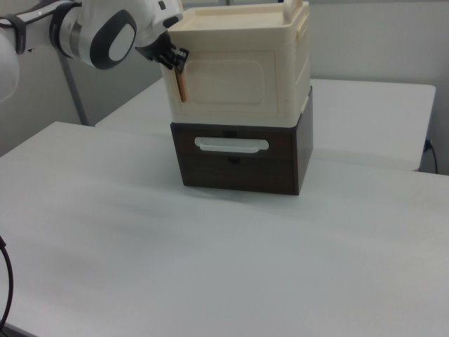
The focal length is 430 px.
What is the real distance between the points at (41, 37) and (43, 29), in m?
0.014
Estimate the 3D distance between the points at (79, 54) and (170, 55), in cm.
24.0
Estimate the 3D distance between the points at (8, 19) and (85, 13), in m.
0.124
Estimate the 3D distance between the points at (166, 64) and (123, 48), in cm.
27.0
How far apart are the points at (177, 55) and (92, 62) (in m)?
0.243
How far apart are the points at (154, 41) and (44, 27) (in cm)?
21.7
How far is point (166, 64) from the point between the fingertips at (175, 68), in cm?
2.9
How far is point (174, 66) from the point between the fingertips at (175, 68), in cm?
5.2
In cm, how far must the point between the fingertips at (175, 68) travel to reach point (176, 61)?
5.5
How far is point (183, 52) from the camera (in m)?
0.954
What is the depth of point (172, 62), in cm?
99.3
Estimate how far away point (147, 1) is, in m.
0.820
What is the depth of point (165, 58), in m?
0.966
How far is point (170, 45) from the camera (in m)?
0.932
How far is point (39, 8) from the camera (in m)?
0.771
